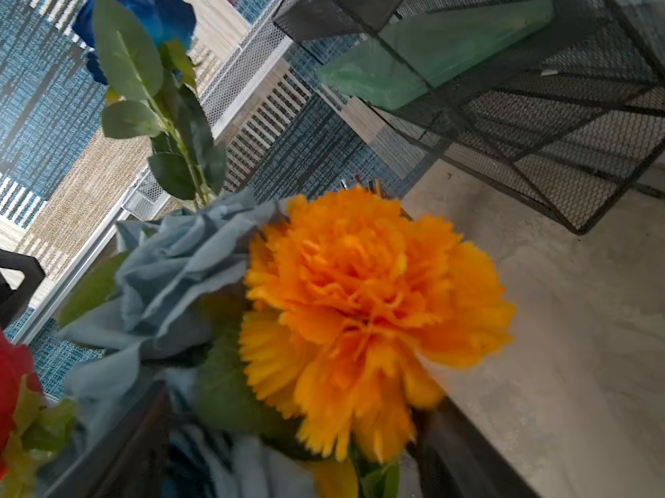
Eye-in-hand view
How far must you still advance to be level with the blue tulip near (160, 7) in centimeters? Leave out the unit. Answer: 18.0
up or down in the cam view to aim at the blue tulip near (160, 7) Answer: up
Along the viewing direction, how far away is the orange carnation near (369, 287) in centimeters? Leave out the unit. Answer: 8.5
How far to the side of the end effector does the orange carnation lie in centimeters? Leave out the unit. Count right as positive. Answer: 1.8
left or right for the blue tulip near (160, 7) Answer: left
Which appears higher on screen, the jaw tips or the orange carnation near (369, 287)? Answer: the orange carnation near (369, 287)
